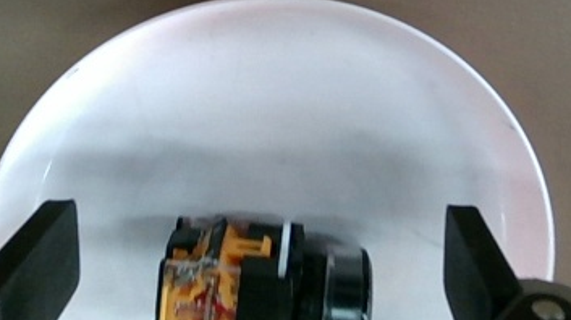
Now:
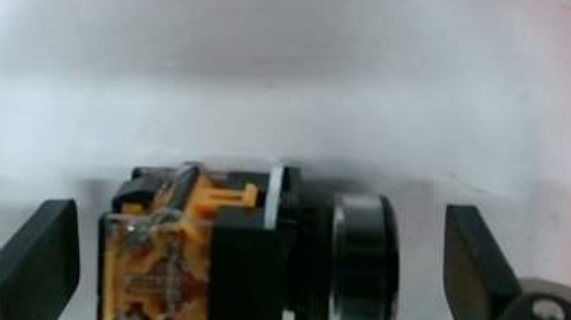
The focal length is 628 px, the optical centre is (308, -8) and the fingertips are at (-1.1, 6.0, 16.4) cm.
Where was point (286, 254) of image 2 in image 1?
[292, 294]
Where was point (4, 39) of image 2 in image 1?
[91, 128]
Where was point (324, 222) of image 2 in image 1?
[320, 268]
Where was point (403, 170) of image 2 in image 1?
[379, 226]
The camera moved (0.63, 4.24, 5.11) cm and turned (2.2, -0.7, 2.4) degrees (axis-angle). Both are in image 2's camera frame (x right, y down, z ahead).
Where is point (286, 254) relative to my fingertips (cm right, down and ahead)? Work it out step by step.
Same point in image 1: (292, 294)
Lens distortion: small
With the camera's turn undone = (292, 294) rotated by (-2.2, 0.7, -2.4) degrees = (313, 324)
Shift in y = 324 − 254 = 70 px
Pixels from centre = 324 − (-8) = 332 px
Depth = (focal length × move down − pixels from centre × move ahead) / shift = (628 × 4.24 − 332 × 5.11) / 70 = (2662.72 − 1696.52) / 70 = 966.2 / 70 = 13.8 cm
Right of the camera = (x − centre x) × depth / focal length = (286 − 308) × 13.8 / 628 = -0.5 cm
Down from the camera = (y − centre y) × depth / focal length = (254 − (-8)) × 13.8 / 628 = 5.8 cm
From the fingertips = (right, down, depth) − fingertips = (-0.5, 5.8, 13.8) − (-1.1, 6.0, 16.4) = (0.6, -0.2, -2.6) cm
Between the fingers? maybe
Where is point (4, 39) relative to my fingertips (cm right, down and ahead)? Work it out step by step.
Same point in image 1: (91, 128)
Lens distortion: small
With the camera's turn undone = (91, 128) rotated by (-2.2, 0.7, -2.4) degrees = (104, 162)
Shift in y = 162 − 39 = 123 px
Pixels from centre = 162 − (-8) = 170 px
Depth = (focal length × move down − pixels from centre × move ahead) / shift = (628 × 4.24 − 170 × 5.11) / 123 = (2662.72 − 868.7) / 123 = 1794.02 / 123 = 14.6 cm
Right of the camera = (x − centre x) × depth / focal length = (4 − 308) × 14.6 / 628 = -7.1 cm
Down from the camera = (y − centre y) × depth / focal length = (39 − (-8)) × 14.6 / 628 = 1.1 cm
From the fingertips = (right, down, depth) − fingertips = (-7.1, 1.1, 14.6) − (-1.1, 6.0, 16.4) = (-6.0, -4.9, -1.8) cm
Between the fingers? no
